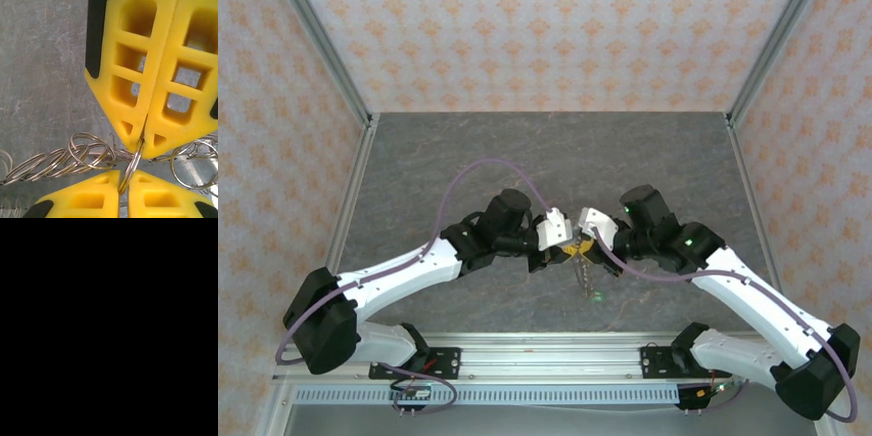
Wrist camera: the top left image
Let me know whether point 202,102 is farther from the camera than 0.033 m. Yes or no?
Yes

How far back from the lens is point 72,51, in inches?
16.7 in

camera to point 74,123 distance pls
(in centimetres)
32.9 cm

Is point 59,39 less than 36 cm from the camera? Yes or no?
No

